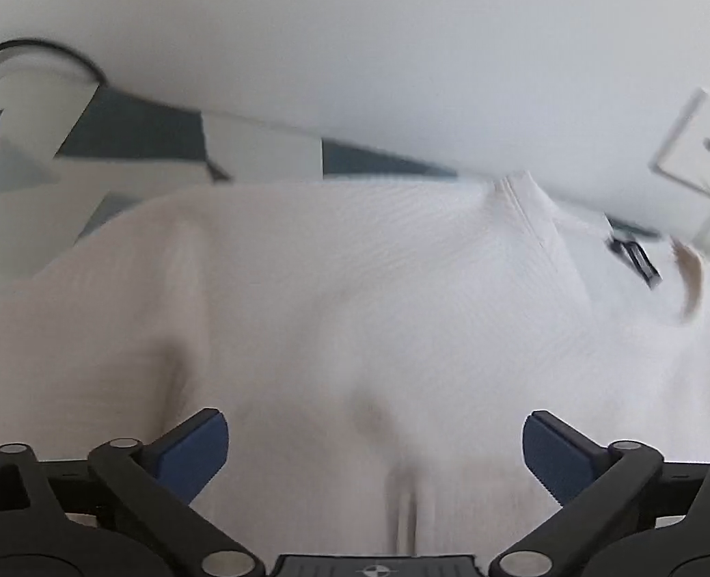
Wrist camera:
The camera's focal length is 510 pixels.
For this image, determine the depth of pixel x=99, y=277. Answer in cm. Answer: Approx. 24.7 cm.
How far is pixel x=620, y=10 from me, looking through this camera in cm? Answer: Approx. 29.3 cm.
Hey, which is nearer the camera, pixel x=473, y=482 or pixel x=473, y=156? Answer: Pixel x=473, y=482.
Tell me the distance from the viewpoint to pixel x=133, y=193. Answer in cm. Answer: Approx. 29.2 cm.
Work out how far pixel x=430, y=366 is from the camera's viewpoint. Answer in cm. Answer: Approx. 26.0 cm.
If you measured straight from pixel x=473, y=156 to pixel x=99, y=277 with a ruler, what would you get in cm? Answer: Approx. 28.6 cm.
